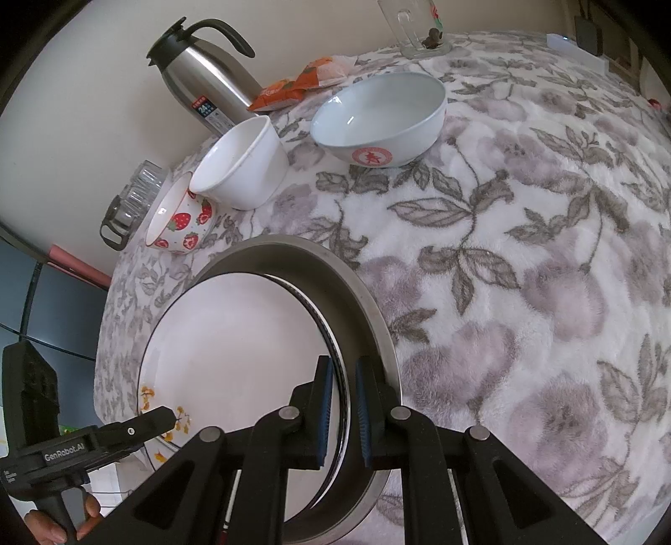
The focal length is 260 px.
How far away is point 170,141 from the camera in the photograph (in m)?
0.50

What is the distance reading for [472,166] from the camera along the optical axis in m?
0.16

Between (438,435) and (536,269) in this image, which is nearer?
(438,435)

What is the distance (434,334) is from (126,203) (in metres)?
0.73

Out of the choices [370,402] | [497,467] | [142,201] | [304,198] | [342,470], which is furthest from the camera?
[142,201]

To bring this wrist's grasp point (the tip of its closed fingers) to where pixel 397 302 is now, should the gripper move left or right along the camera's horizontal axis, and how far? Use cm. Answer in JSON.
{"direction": "right", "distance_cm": 3.4}

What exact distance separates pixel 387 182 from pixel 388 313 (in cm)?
10.8

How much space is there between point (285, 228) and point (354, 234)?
0.235ft

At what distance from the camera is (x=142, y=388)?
0.556 ft

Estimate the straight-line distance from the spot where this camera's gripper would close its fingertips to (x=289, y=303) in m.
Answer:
0.05

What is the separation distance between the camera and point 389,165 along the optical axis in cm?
17.3

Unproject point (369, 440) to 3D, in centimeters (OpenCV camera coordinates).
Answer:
(0.8, 4.3, 6.7)

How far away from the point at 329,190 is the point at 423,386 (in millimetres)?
177

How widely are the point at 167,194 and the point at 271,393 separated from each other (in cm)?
34.2

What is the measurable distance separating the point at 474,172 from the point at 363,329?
14.6 centimetres

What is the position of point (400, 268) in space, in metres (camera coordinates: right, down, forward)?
(0.039, -0.018, 0.164)

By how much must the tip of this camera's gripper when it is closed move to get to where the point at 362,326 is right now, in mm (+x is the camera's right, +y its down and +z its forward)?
(10, -21, 0)

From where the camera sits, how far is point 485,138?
0.16 m

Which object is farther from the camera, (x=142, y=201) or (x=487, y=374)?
(x=142, y=201)

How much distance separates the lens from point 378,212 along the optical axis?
186 millimetres

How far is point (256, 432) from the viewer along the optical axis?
66 millimetres

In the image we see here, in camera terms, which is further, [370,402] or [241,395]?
[241,395]

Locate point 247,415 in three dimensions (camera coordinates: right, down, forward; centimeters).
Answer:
(-6.4, 8.3, 15.6)

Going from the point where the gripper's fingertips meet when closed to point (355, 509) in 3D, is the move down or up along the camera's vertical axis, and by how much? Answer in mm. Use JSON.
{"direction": "down", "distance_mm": 69}

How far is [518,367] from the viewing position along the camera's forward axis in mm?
112

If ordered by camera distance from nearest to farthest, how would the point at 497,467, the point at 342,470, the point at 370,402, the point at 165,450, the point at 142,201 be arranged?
the point at 497,467
the point at 370,402
the point at 342,470
the point at 165,450
the point at 142,201

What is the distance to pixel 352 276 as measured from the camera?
0.14 meters
